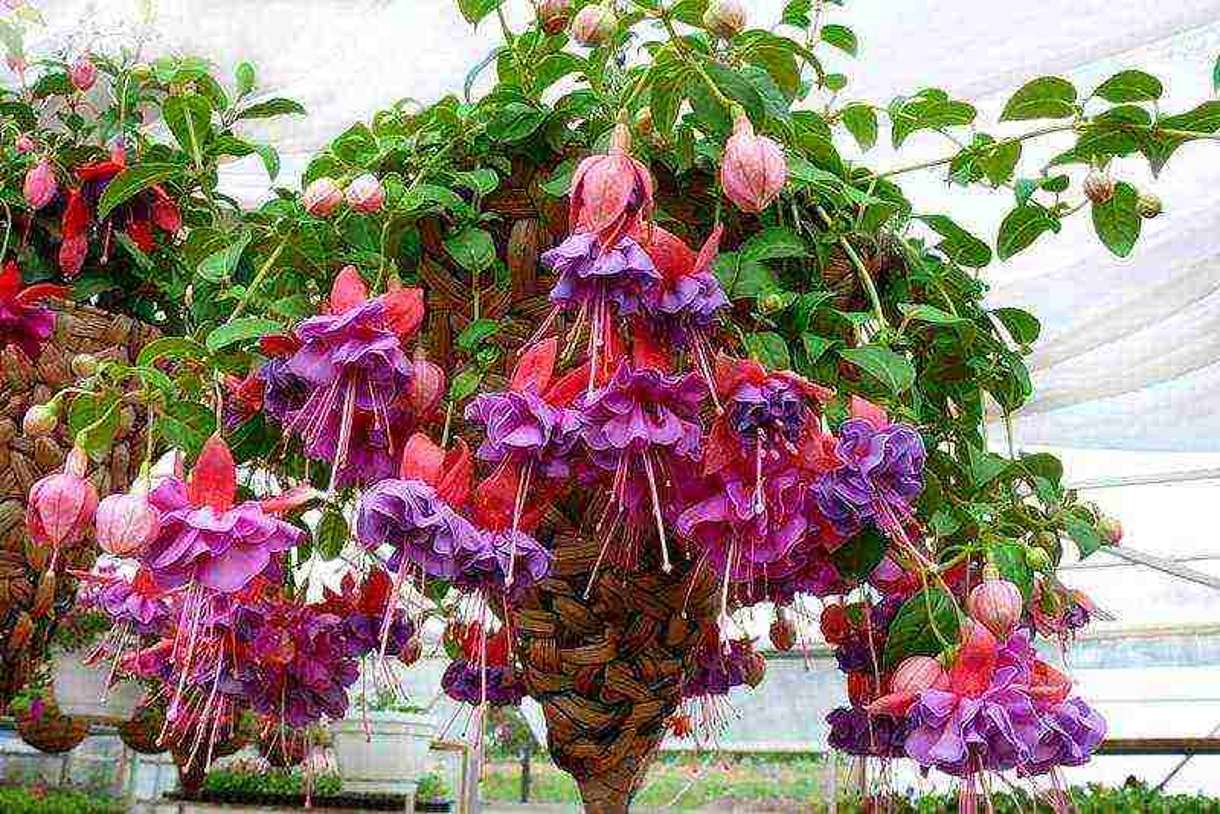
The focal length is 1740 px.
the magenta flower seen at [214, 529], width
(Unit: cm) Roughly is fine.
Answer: 7 centimeters
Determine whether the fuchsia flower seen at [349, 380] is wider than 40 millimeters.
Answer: yes
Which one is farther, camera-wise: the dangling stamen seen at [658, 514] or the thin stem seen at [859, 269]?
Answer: the thin stem
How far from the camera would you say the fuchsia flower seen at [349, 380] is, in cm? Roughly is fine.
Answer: 84 centimeters
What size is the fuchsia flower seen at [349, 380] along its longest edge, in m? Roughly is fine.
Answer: 0.10 meters
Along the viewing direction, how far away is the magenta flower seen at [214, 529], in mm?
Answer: 805 millimeters
